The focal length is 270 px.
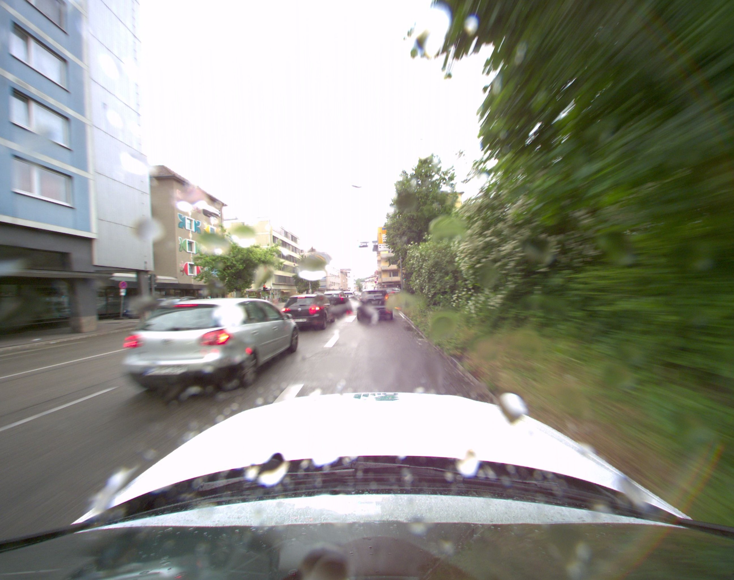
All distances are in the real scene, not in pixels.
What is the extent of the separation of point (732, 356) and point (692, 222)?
1.05m

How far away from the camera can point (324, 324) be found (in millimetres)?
10975

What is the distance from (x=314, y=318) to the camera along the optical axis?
10.7m

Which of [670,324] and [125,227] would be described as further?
[125,227]

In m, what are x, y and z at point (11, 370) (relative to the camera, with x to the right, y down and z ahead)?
(-8.15, 1.82, 6.21)

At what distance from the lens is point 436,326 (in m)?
7.63

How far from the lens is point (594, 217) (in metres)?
2.05

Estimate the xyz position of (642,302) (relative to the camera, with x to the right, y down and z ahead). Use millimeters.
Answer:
(2208, 116, 2242)

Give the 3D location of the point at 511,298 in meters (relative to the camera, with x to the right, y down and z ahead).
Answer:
(3.06, 0.22, 6.04)

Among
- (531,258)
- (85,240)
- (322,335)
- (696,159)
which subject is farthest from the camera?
(85,240)

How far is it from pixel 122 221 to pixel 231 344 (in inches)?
684

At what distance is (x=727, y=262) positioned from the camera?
76.7 inches

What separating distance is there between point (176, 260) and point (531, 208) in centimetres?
3742

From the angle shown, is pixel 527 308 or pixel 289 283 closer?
pixel 527 308

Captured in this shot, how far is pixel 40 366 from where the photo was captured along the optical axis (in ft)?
20.7

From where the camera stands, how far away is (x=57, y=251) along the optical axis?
40.8 ft

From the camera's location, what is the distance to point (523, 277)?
4991 millimetres

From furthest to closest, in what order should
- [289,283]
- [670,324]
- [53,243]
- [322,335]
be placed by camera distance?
1. [289,283]
2. [53,243]
3. [322,335]
4. [670,324]

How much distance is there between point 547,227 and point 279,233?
68.5m

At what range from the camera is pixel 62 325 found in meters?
16.2

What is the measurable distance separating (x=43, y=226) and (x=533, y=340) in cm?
1849

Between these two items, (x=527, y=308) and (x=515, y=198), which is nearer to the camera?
(x=515, y=198)

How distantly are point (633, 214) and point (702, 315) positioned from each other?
883mm
